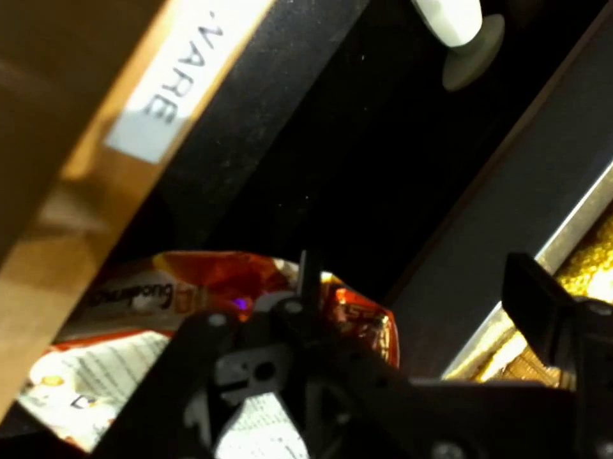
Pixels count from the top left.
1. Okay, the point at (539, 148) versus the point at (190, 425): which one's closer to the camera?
The point at (190, 425).
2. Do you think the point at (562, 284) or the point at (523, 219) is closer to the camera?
The point at (523, 219).
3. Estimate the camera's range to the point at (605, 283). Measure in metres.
Approx. 0.281 meters.
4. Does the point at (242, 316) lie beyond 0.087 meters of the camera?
Yes.
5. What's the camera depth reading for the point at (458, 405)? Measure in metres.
Approx. 0.088 meters.
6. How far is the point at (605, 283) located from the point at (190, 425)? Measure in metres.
Approx. 0.283 meters.
